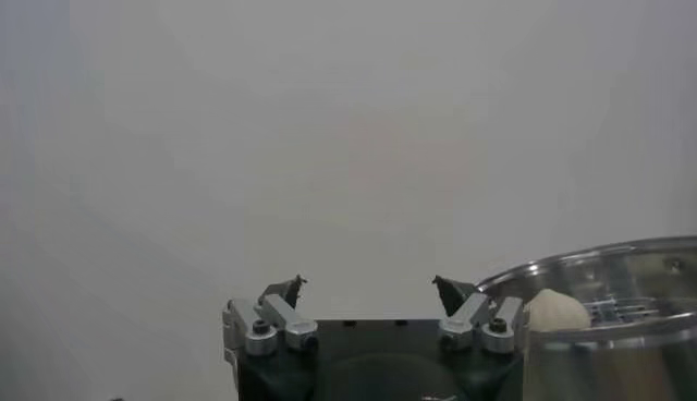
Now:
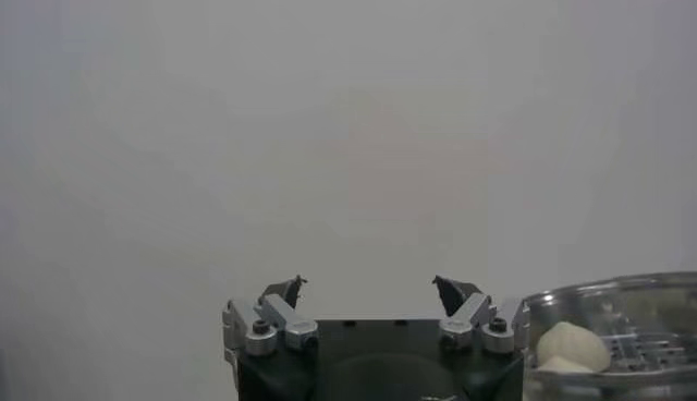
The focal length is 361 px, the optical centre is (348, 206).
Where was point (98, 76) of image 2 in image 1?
[75, 50]
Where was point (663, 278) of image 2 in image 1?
[642, 245]
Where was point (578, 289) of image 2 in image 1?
[562, 258]
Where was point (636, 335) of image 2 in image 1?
[615, 300]
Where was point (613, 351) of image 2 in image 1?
[593, 315]
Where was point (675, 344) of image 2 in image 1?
[651, 307]
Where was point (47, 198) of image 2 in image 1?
[27, 178]
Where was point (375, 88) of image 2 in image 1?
[362, 63]
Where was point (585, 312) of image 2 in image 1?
[568, 281]
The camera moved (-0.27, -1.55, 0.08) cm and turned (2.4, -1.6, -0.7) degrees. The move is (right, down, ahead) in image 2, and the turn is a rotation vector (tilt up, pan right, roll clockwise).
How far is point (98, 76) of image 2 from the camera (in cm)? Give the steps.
Same point in image 1: (75, 50)
Lens distortion: small
Without the rotation = (75, 50) rotated by (-2.4, 1.6, 0.7) degrees = (97, 67)
Disparity in y = 67 - 76 = -9 px, too small to triangulate
Estimated depth ≈ 65.7 cm
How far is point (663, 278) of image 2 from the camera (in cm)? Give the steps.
Same point in image 1: (642, 245)
Lens distortion: small
Without the rotation = (642, 245) rotated by (-2.4, 1.6, 0.7) degrees = (660, 265)
Disparity in y = 265 - 278 = -13 px
Pixels from centre = 265 - 206 = 59 px
Depth = (focal length × move down - pixels from centre × move ahead) / disparity = (361 × (-1.55) - 59 × 0.08) / (-13) = (-559.55 - 4.72) / (-13) = -564.27 / (-13) = 43.4 cm
